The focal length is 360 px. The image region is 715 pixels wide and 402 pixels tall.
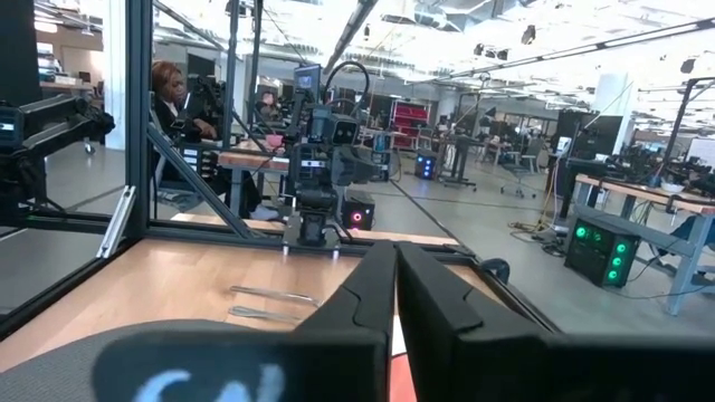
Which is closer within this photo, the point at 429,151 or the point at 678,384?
the point at 678,384

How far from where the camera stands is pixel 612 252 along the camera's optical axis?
2.829m

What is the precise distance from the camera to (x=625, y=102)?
161.32 inches

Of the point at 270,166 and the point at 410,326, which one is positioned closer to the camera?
the point at 410,326

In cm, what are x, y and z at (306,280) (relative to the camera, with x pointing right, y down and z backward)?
(-8.9, 14.7, -64.9)

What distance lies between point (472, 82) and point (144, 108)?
16.657 feet

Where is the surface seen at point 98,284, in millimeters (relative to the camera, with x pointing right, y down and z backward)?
(-406, 134, -563)

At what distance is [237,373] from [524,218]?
4.754 meters

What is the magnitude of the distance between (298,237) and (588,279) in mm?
3108

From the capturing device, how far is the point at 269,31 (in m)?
4.743

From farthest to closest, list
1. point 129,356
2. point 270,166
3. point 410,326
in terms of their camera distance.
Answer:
point 270,166, point 410,326, point 129,356

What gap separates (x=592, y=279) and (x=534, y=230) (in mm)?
1041

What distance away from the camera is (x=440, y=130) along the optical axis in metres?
5.308

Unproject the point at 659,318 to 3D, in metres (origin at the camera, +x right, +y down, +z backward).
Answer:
(2.106, 0.831, -2.470)

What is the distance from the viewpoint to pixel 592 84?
4745mm

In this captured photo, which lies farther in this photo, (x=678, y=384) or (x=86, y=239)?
(x=86, y=239)

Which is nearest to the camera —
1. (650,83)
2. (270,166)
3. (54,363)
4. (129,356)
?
(129,356)

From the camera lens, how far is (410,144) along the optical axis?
498.6 cm

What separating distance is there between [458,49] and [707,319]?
3826 millimetres

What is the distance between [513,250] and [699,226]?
1344mm

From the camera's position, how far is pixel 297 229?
81.5cm

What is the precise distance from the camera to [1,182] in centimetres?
69.8

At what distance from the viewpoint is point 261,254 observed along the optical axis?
0.744 metres
